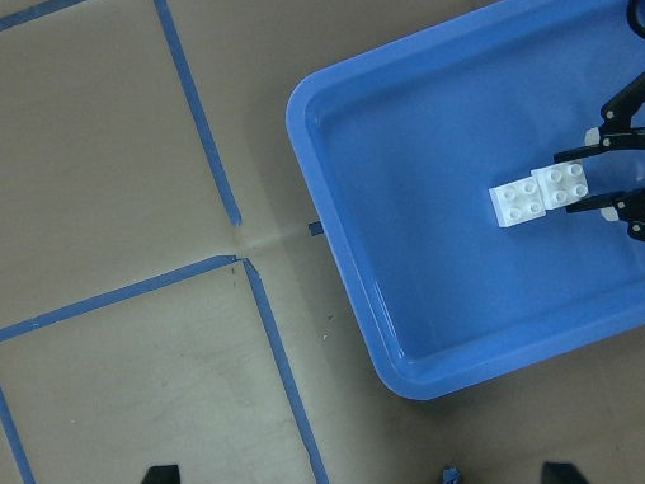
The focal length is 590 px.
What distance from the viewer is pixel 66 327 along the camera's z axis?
49.2 cm

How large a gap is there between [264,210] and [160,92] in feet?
0.421

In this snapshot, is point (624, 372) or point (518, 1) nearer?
point (518, 1)

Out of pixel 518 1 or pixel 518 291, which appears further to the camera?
pixel 518 291

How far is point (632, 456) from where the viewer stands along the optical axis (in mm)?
482

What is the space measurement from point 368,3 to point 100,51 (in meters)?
0.221

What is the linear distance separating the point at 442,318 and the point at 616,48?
254 mm

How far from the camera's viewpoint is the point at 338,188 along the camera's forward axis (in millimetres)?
480

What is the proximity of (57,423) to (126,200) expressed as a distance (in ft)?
0.654

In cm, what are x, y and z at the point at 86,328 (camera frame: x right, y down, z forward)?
(-19.8, 7.3, 49.2)

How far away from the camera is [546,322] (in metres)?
0.476

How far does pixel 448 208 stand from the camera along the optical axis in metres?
0.480

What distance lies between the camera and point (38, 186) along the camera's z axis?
489 millimetres

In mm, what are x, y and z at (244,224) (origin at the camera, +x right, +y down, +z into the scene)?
(-64, -15, 486)

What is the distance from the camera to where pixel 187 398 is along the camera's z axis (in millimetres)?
491

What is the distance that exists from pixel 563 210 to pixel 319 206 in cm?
19.8

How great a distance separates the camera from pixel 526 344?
17.95 inches

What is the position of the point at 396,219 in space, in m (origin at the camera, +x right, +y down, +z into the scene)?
(0.061, -0.019, 0.481)

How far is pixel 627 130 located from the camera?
0.407 metres

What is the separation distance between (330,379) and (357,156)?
0.185 m

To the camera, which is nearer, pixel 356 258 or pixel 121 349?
pixel 356 258
